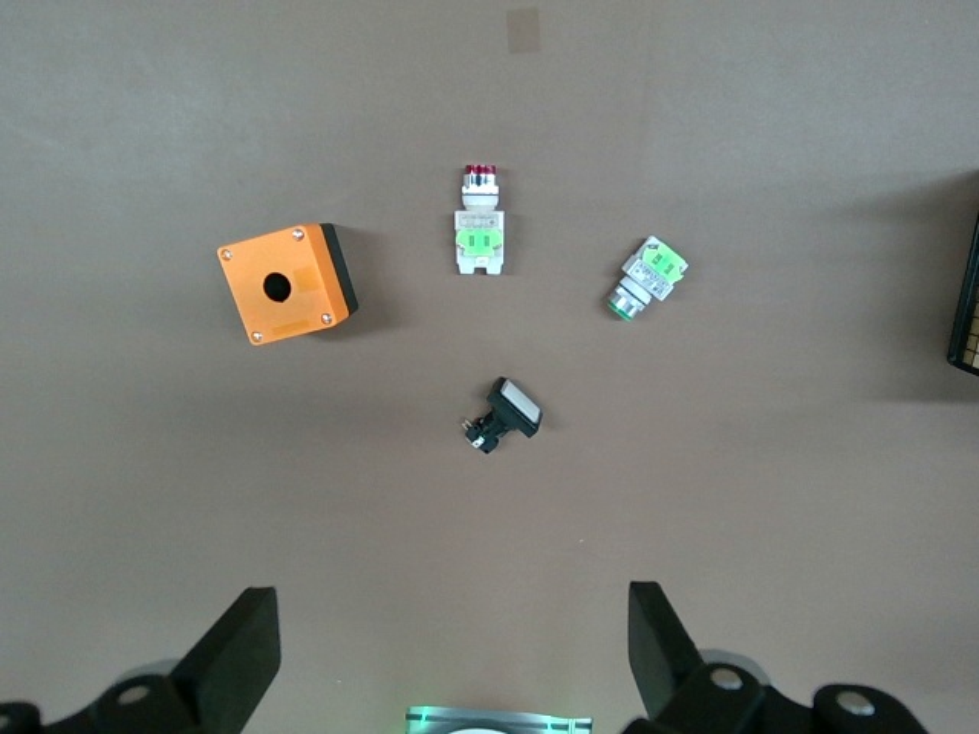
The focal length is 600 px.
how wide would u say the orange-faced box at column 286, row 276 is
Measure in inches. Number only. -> 3.5
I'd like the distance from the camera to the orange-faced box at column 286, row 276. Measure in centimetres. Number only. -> 43.4
